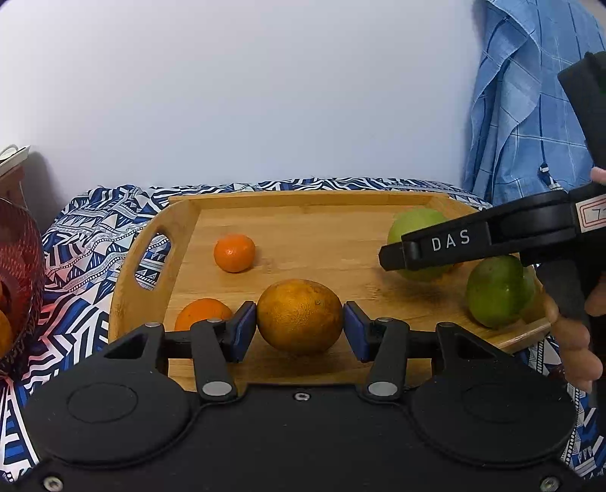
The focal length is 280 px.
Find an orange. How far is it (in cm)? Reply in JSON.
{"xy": [234, 250], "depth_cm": 22.6}
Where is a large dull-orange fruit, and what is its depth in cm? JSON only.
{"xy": [299, 315], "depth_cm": 13.1}
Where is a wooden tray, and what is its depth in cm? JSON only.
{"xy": [327, 238], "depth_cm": 28.6}
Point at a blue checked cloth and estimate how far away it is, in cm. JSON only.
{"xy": [529, 147], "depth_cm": 43.6}
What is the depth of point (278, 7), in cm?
34.7
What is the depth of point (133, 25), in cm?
30.2
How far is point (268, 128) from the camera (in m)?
0.465
